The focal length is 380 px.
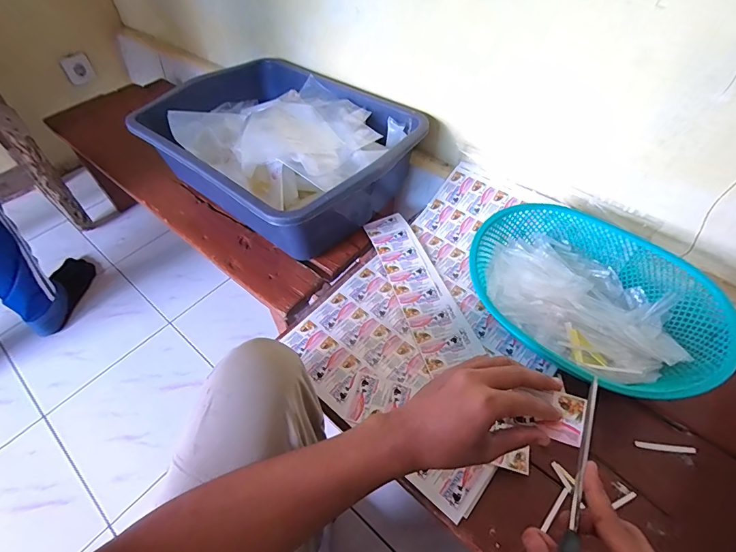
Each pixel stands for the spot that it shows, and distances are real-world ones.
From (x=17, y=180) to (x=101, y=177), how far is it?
23.0 centimetres

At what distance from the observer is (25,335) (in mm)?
965

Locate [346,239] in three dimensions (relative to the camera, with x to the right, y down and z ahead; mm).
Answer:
(-39, -67, 702)

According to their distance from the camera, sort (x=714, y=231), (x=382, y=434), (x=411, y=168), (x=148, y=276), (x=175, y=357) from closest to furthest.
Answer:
(x=382, y=434) → (x=714, y=231) → (x=411, y=168) → (x=175, y=357) → (x=148, y=276)

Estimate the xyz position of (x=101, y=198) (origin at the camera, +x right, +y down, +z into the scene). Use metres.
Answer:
(-0.842, -0.244, 1.209)

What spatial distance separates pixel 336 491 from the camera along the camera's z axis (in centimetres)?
31.9

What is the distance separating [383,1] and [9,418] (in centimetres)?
111.8

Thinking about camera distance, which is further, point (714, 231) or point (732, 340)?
point (714, 231)

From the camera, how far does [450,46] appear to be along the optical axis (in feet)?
2.065

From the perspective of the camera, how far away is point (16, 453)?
0.780m

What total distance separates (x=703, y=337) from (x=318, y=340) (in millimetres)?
489

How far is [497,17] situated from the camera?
1.852ft

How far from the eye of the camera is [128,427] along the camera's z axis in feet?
2.602

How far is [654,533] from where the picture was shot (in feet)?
1.338

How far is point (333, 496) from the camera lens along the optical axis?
0.319 meters

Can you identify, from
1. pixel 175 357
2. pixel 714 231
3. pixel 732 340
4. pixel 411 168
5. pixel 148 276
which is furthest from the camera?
pixel 148 276

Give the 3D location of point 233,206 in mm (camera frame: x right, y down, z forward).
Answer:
(-251, -129, 716)

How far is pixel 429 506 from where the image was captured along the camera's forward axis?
0.441 metres

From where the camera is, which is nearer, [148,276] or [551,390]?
[551,390]

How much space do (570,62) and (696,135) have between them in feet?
0.607

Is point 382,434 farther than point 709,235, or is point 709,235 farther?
point 709,235

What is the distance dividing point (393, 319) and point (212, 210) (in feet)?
1.526

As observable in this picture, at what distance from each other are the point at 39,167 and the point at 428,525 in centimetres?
122.3
